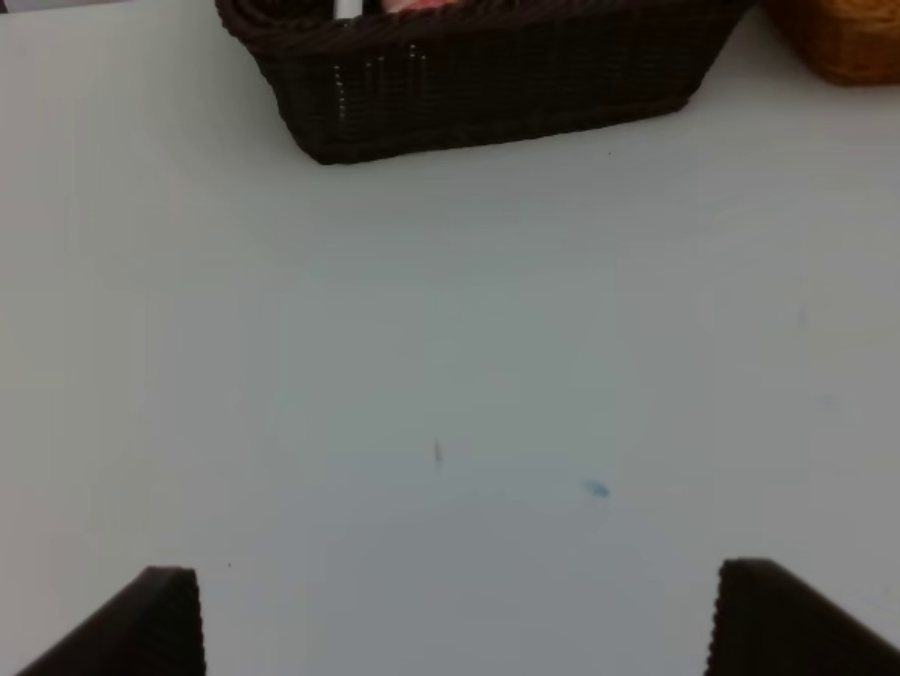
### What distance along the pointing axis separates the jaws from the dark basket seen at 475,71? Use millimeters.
407

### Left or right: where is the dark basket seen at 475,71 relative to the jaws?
right

